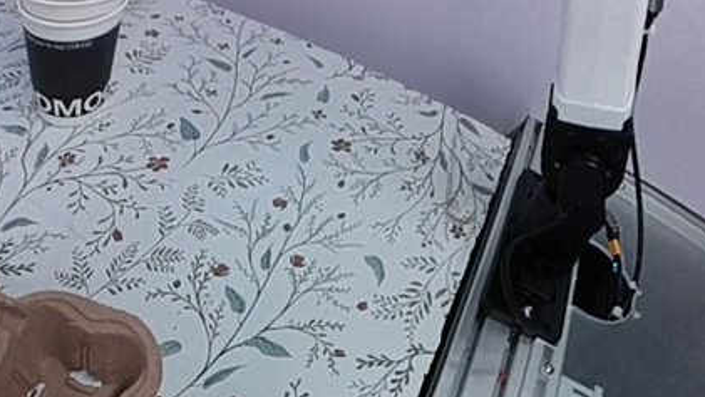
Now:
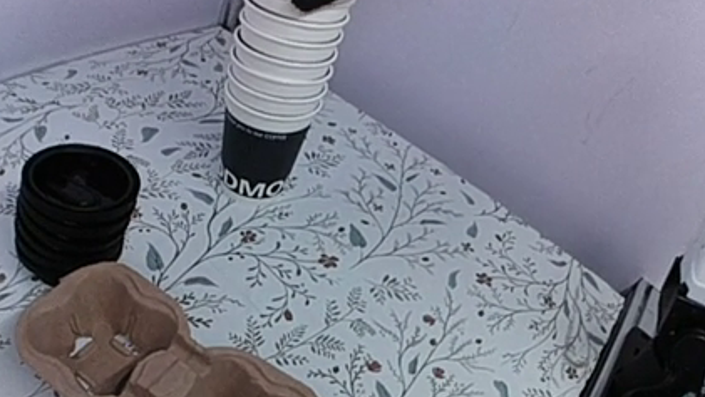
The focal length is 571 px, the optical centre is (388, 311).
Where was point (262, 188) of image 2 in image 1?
[78, 104]
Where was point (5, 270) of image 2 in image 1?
out of view
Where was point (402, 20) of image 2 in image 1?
out of view
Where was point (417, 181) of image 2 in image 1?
[256, 55]
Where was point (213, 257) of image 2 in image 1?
[30, 192]
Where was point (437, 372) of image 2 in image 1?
[296, 261]
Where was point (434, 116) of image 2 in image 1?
out of view
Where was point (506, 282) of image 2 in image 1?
[368, 144]
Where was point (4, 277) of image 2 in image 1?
out of view
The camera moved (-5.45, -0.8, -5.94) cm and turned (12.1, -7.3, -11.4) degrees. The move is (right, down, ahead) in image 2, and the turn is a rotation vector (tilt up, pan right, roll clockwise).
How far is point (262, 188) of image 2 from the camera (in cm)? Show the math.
Same point in image 1: (78, 104)
Lens distortion: too large to triangulate
Depth ~ 50.6 cm
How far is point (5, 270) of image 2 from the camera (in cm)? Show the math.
Same point in image 1: out of view, so can't triangulate
Depth ~ 38.1 cm
